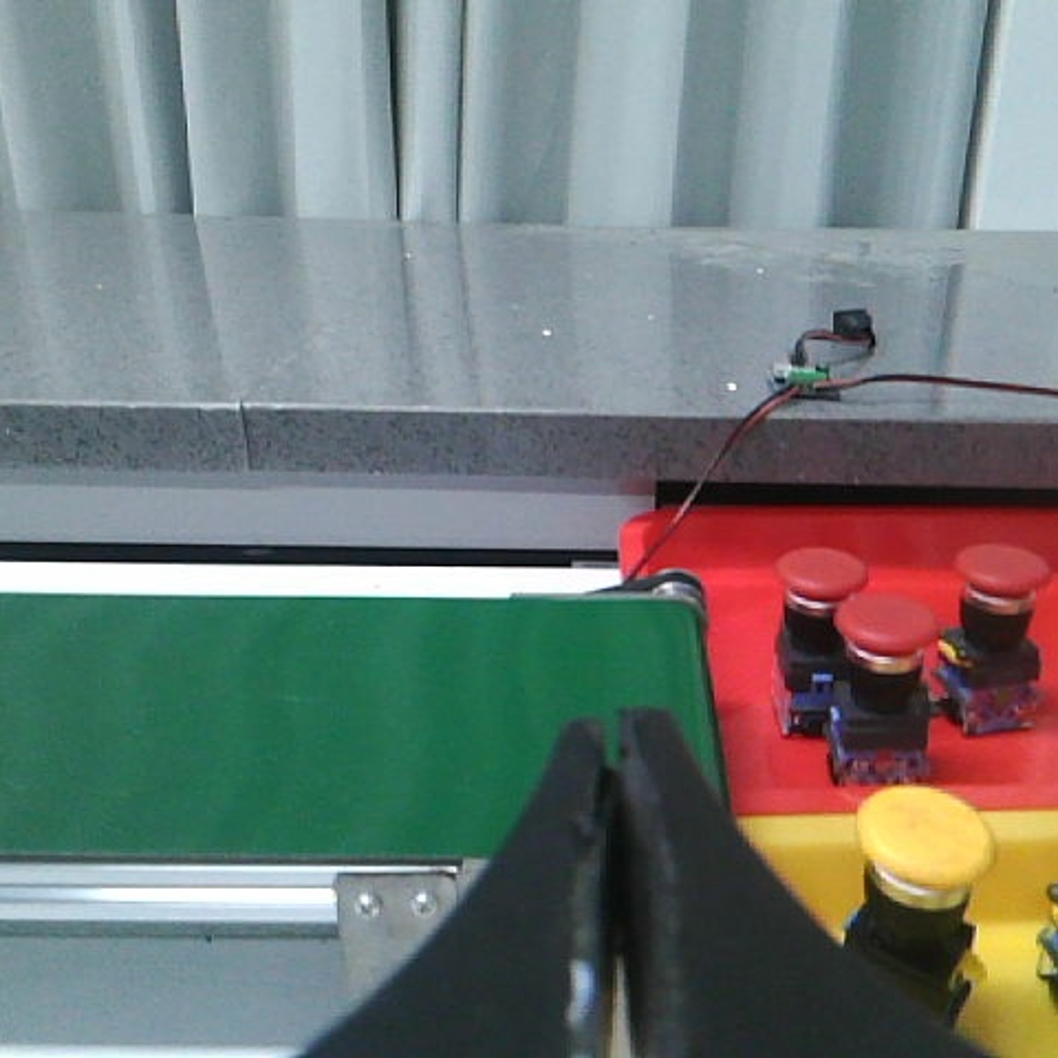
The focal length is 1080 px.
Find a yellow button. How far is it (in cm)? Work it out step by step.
Pixel: (918, 832)
Endpoints: (860, 838), (992, 838)
Size in the image = 992 − 860 = 132 px
True size ≈ 3.6 cm
Distance from the camera = focal length × true size ÷ size in the image = 1080 × 3.6 ÷ 132 = 29.5 cm
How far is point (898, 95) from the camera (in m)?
1.18
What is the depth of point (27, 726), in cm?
35.2
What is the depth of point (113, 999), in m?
0.32
